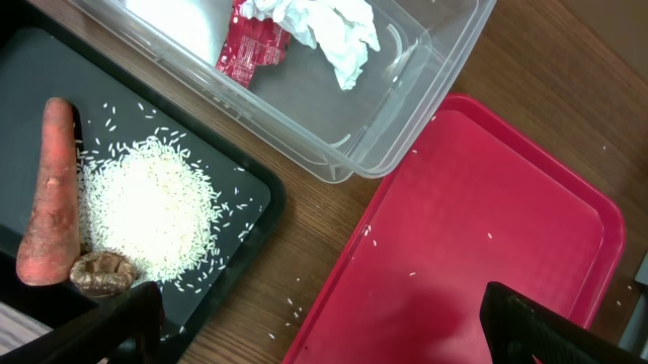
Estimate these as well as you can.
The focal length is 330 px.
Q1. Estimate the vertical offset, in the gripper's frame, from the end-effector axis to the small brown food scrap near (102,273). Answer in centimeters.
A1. 10.3 down

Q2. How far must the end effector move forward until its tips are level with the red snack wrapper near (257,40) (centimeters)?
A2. 23.8

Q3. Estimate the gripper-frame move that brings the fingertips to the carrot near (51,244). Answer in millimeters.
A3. 202 to the left, 74 down, 125 forward

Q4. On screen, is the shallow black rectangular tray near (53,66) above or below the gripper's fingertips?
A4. above

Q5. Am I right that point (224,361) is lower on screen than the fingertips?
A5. yes

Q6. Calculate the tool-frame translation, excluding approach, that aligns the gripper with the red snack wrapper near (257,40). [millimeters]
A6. 58 to the left, 58 up

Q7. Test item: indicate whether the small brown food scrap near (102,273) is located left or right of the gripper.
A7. left

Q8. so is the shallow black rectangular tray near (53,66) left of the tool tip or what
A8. yes

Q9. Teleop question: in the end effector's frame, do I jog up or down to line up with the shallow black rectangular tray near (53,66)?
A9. up

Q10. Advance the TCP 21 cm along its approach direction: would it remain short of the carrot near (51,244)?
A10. no

